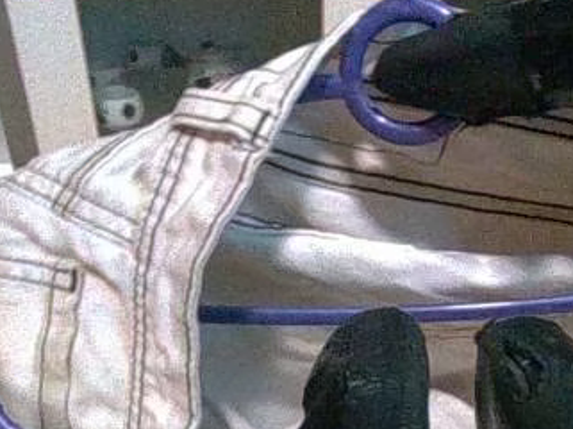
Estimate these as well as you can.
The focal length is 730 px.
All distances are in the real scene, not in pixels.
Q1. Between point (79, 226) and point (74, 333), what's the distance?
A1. That's roughly 2.9cm.

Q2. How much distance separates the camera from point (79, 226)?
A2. It's roughly 20.8cm from the lens.

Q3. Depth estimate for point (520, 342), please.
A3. Point (520, 342) sits about 8.0cm away.

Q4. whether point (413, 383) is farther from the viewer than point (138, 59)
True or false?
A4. false

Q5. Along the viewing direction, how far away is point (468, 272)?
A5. 23.7cm, roughly.

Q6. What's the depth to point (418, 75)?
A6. Roughly 21.8cm from the viewpoint.

